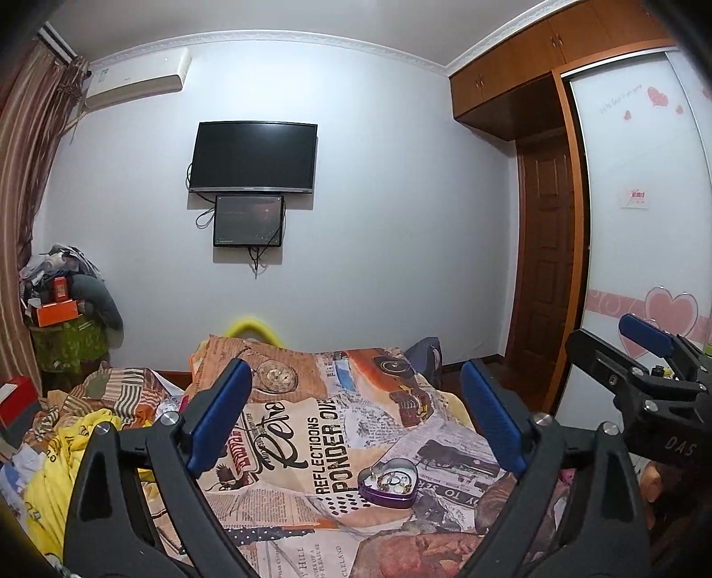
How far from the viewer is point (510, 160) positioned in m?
1.988

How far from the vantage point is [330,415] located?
1.868 feet

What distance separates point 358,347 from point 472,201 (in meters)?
1.389

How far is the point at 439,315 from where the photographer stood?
1.958 meters

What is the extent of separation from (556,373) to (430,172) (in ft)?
4.951

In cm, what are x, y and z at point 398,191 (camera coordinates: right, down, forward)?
(27.6, -62.9, 171.3)

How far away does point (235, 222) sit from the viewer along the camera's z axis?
1364mm

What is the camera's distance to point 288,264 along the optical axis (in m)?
1.568

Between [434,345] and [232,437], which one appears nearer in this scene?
[232,437]

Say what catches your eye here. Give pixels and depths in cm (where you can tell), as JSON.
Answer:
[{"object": "heart-shaped tin", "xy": [388, 483], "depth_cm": 35.9}, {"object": "dark television", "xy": [254, 158], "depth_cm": 134.3}, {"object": "smaller screen", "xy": [248, 220], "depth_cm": 138.7}, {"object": "printed bedspread", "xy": [312, 427], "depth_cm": 52.4}, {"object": "wardrobe", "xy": [641, 222]}]

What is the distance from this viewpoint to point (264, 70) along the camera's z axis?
4.265ft

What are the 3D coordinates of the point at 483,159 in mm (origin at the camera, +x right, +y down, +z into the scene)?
(1034, -1044, 1904)

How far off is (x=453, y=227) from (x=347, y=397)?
5.057 feet

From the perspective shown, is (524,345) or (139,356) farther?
(524,345)

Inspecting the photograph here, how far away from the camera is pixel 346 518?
29.6 cm

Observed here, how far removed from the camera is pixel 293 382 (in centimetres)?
77.6

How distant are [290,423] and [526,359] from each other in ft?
6.948

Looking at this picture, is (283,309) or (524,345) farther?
(524,345)
